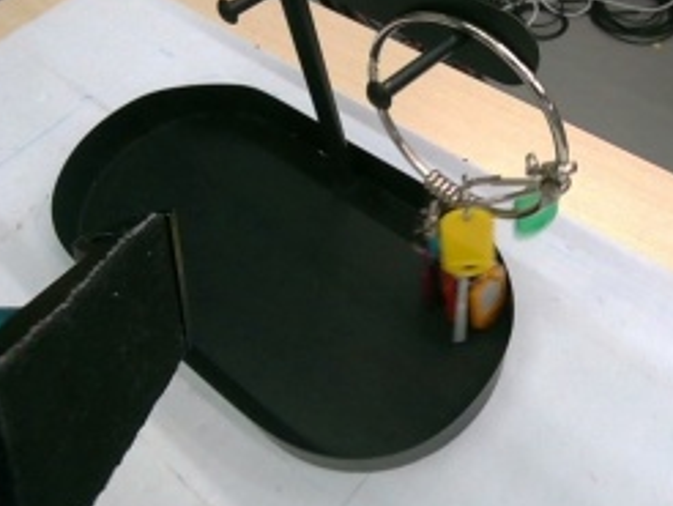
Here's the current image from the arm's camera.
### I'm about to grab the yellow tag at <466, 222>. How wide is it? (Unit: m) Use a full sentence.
Side to side, the width of the yellow tag at <466, 222> is about 0.022 metres.

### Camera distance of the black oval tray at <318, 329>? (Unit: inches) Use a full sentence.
In this image, the depth of the black oval tray at <318, 329> is roughly 12.8 inches.

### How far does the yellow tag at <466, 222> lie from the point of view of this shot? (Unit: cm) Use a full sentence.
The yellow tag at <466, 222> is at a depth of 24.3 centimetres.

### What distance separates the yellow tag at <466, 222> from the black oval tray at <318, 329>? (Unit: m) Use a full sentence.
The real-world distance between the yellow tag at <466, 222> and the black oval tray at <318, 329> is approximately 0.125 metres.

